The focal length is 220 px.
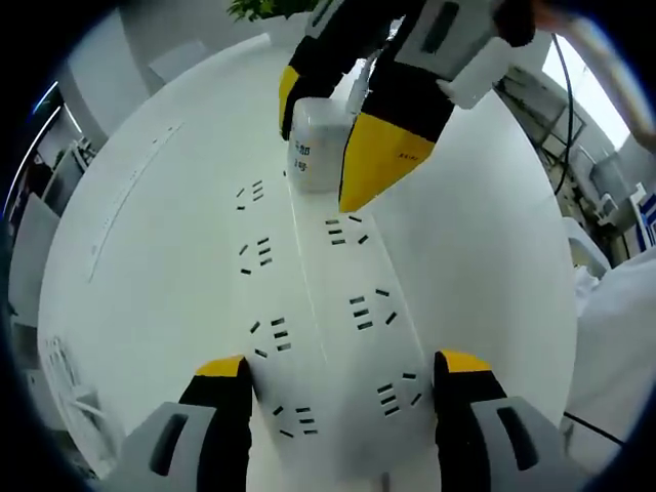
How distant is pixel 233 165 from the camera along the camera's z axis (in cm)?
18.1

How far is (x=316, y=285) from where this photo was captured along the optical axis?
109mm

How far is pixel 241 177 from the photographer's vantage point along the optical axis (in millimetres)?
173

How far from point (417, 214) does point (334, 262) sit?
0.264 feet

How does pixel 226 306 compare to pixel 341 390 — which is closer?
pixel 341 390

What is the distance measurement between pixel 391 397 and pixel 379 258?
7.3 cm

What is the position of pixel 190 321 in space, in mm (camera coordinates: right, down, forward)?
(-105, 47, 125)

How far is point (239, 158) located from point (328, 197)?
125 millimetres

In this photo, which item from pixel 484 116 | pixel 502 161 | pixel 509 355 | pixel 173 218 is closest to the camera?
pixel 509 355

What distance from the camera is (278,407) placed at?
0.284 ft

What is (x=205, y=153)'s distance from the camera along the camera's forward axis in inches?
7.65

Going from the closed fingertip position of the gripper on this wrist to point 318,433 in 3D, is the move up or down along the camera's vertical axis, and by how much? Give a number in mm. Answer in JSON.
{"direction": "down", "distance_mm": 36}

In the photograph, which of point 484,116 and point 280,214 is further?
point 484,116

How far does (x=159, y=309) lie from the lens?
5.02 inches

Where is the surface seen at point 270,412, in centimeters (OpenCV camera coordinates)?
(-3.4, 7.9, 8.6)

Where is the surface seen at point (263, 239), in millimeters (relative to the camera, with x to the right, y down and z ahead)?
(-43, -10, 123)

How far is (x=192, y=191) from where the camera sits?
171 millimetres

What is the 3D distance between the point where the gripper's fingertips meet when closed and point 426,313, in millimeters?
61

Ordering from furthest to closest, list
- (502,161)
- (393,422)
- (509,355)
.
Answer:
(502,161) > (509,355) > (393,422)

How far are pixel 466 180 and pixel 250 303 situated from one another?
0.660 ft

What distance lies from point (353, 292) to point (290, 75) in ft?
0.401

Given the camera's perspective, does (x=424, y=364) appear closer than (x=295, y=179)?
Yes

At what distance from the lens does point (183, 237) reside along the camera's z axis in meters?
0.151

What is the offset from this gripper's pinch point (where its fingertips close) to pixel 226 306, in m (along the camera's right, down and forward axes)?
(-0.072, -0.016, 0.005)

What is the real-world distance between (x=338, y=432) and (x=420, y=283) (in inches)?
3.97

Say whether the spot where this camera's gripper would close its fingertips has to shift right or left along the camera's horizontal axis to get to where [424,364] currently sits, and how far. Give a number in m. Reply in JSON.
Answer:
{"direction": "right", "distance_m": 0.048}

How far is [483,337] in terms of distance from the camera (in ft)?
0.380
